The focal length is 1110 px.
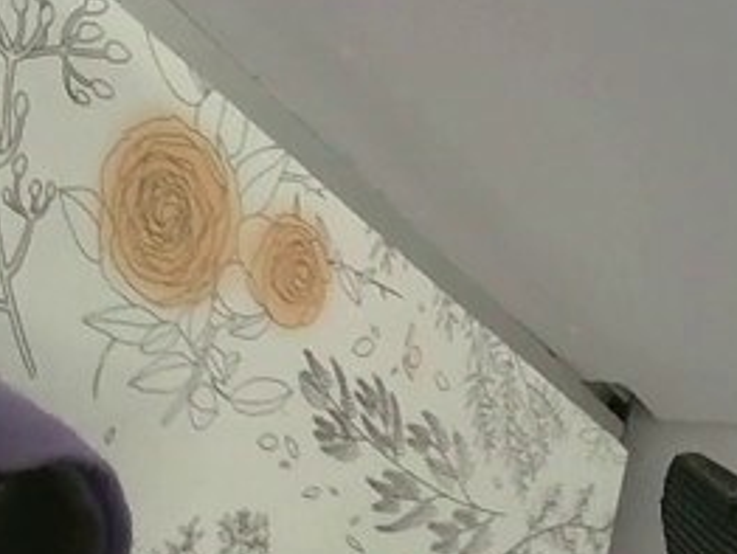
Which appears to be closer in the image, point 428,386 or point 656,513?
point 428,386

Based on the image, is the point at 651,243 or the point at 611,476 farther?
the point at 611,476

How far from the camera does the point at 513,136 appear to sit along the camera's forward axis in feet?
0.903

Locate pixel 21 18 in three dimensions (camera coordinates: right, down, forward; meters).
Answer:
(-0.062, -0.046, 0.200)

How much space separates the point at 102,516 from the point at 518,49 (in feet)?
0.455

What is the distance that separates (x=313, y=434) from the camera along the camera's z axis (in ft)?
0.879

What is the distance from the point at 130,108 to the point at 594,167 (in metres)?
0.120

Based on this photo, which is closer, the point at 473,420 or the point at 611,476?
the point at 473,420

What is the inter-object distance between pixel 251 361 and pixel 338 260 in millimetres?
40

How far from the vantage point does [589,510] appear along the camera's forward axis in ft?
1.301

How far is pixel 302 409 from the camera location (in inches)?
10.43

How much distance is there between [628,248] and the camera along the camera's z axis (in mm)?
318

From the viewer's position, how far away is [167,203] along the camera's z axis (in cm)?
22.9

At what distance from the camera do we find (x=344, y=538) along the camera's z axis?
0.279m

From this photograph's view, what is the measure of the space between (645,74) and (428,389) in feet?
0.366

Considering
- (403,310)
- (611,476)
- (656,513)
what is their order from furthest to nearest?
(656,513), (611,476), (403,310)

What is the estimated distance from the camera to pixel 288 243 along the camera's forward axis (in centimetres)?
26.1

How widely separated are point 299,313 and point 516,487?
0.123 m

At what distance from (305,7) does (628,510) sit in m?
0.286

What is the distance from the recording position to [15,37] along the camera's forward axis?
199 millimetres

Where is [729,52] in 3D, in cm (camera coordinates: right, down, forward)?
(7.3, -4.5, 22.6)

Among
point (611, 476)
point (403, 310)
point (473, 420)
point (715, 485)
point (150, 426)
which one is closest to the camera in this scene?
point (715, 485)

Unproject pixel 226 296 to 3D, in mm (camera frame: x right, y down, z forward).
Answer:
(-31, 5, 244)
